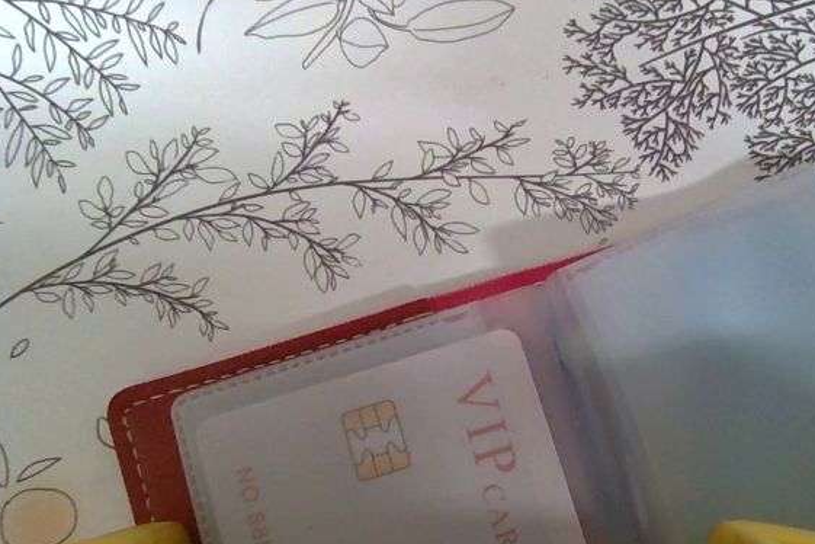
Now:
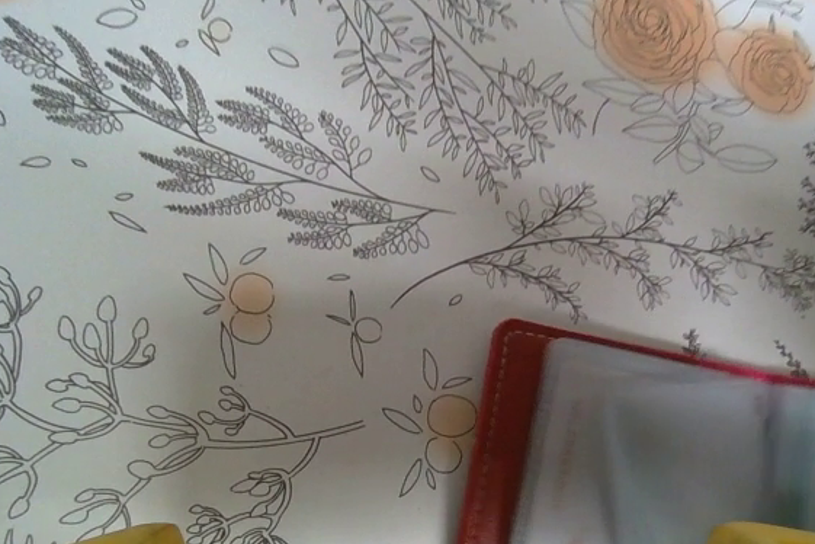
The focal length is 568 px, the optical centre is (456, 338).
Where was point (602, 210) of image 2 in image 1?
[228, 160]
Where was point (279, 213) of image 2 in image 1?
out of view
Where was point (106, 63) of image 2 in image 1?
out of view
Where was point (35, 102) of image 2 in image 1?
out of view
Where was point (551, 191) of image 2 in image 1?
[144, 153]
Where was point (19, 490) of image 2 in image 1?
out of view
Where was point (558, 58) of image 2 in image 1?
out of view
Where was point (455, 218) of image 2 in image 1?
[2, 230]
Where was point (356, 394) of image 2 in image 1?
out of view
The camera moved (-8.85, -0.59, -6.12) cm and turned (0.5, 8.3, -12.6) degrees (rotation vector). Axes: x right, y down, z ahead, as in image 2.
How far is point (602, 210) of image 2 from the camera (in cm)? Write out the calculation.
Same point in image 1: (228, 160)
Lens distortion: small
Without the rotation = (228, 160) rotated by (-0.5, -8.3, 12.6) degrees = (176, 96)
Shift in x = 176 - 602 = -426 px
Pixels from centre = 176 - 456 = -280 px
Depth = (focal length × move right - pixels from centre × move ahead) / shift = (568 × (-8.85) - (-280) × (-6.12)) / (-426) = (-5026.8 - 1713.6) / (-426) = -6740.4 / (-426) = 15.8 cm
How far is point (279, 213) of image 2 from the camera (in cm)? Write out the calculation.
Same point in image 1: out of view, so can't triangulate
Depth by eye ≈ 14.1 cm
